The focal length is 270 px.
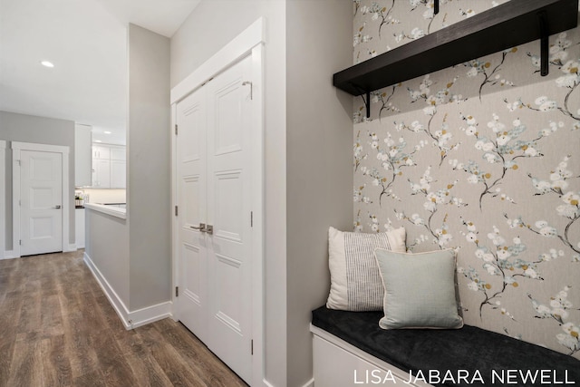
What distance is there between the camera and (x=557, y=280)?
1.10m

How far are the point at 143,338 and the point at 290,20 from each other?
2.41 m

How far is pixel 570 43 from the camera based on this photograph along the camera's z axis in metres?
1.08

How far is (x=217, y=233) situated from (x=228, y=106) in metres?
0.85

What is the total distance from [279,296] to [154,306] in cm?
160

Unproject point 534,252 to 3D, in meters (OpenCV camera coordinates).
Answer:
(1.04, 0.25, 1.15)

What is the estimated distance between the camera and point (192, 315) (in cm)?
214

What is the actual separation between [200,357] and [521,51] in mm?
2473

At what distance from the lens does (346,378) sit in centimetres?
129

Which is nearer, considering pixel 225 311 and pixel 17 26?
pixel 225 311

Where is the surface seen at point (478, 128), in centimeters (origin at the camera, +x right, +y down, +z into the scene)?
(90, -31, 129)

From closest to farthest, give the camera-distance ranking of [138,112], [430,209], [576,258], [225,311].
[576,258]
[430,209]
[225,311]
[138,112]

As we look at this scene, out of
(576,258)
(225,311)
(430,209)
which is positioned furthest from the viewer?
(225,311)

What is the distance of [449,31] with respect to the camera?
1164 mm

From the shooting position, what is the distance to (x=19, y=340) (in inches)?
81.7

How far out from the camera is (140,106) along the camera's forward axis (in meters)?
2.34

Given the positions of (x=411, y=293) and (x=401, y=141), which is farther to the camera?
(x=401, y=141)

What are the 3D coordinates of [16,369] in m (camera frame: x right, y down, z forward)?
(-1.75, 1.13, 1.73)

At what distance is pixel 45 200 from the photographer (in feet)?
16.5

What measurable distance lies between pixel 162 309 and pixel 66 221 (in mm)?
4311

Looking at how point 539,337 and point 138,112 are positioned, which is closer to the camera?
point 539,337

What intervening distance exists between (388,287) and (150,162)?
2.16 metres

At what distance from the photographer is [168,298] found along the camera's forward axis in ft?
8.18
